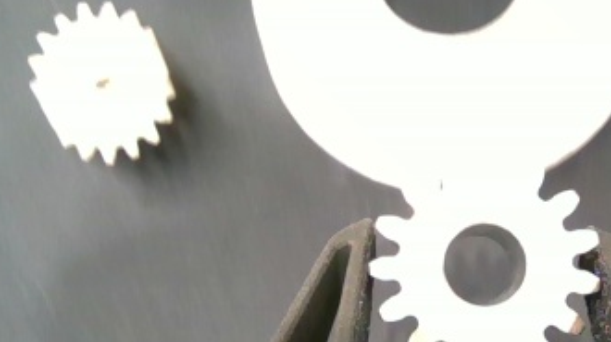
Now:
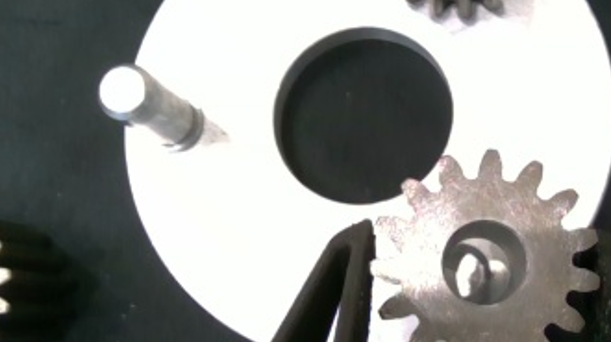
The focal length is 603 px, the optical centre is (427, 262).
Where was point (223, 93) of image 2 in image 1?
out of view
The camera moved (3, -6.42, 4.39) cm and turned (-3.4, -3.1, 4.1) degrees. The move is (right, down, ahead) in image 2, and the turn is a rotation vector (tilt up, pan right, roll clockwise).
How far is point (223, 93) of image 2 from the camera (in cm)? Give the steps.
In image 1: out of view, so can't triangulate
Depth by eye ~ 16.9 cm
